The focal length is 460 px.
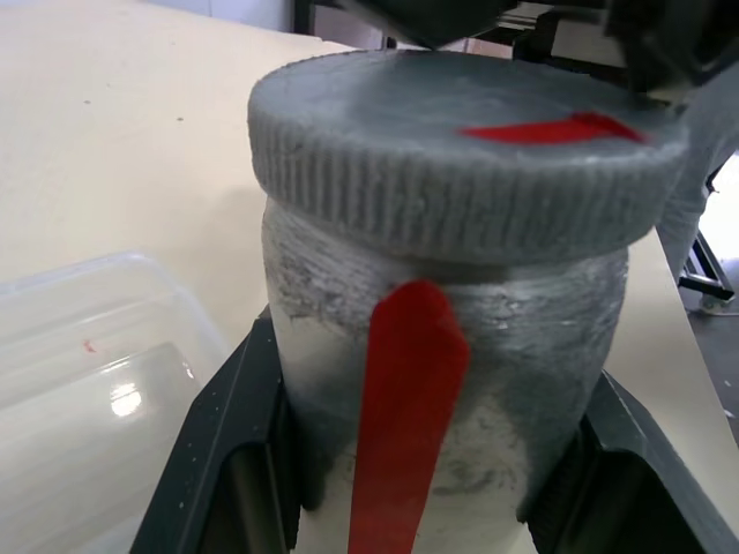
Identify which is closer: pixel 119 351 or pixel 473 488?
pixel 473 488

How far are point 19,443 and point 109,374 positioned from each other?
3.8 centimetres

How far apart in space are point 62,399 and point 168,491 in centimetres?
15.8

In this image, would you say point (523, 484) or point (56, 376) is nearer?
point (523, 484)

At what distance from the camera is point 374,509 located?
6.0 cm

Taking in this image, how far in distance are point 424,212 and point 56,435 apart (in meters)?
0.18

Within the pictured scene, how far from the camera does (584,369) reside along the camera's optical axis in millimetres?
59

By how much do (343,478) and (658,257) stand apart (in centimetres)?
34.8

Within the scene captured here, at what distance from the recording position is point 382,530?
0.06 m

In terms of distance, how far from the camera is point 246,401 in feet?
0.21

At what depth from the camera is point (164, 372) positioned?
19.5 centimetres

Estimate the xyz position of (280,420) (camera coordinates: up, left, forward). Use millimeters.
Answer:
(-19, 12, 62)

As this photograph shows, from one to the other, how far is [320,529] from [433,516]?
0.02 m

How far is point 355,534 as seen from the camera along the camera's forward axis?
64 millimetres

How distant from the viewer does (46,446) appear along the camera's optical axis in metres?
0.16

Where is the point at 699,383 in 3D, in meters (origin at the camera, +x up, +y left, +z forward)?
(-0.056, -0.174, 0.237)

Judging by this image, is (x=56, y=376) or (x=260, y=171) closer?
(x=260, y=171)

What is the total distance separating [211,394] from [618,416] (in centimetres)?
5.8

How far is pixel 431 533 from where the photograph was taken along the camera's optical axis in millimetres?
63

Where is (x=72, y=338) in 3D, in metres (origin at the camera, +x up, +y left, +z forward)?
(-0.027, 0.133, 0.201)

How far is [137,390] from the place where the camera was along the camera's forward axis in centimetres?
18.7
